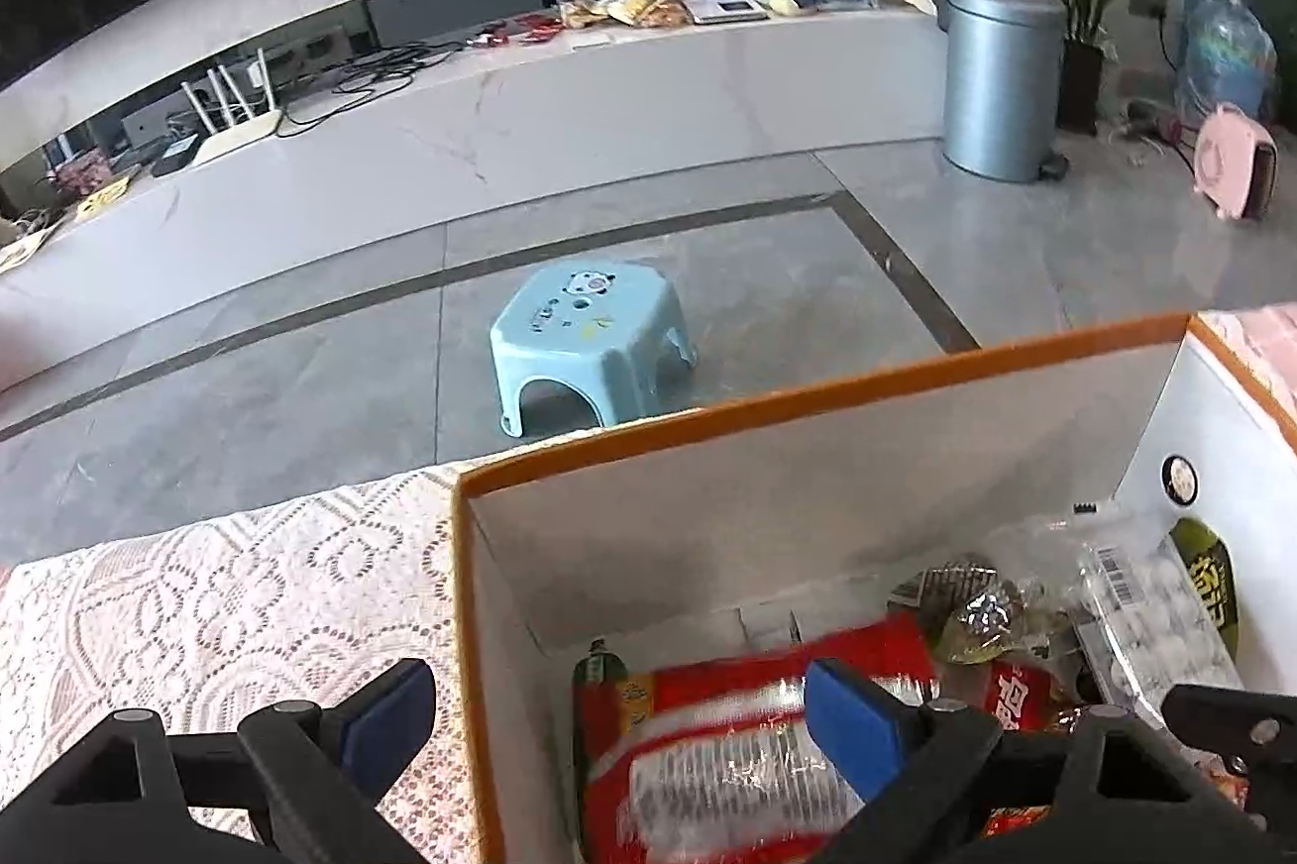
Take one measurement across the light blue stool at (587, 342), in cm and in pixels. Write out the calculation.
True size ≈ 24.9 cm
Edge pixels: (493, 355), (684, 330)
Apparent size = √((684 − 493)² + (355 − 330)²) = 193 px
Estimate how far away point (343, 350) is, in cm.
120.6
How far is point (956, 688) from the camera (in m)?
0.234
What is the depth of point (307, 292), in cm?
135.3
